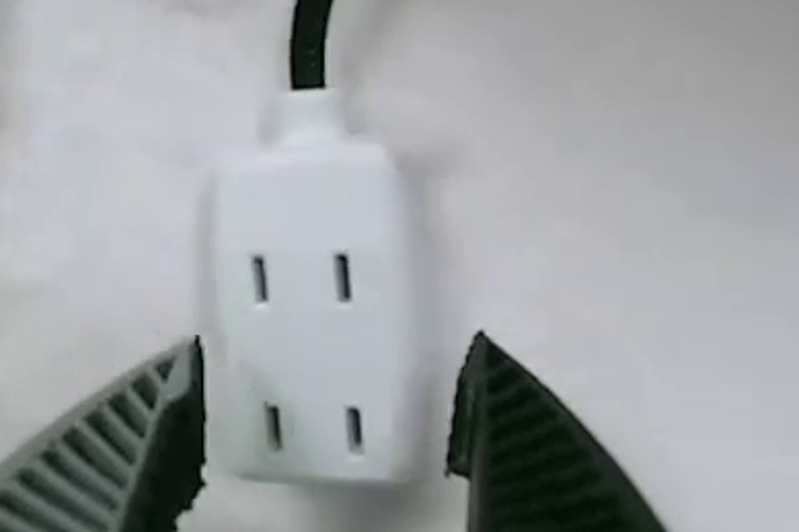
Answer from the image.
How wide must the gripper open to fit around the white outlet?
3.4 centimetres

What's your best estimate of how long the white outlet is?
6.3 centimetres

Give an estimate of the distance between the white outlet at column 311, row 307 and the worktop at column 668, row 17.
6.6 centimetres

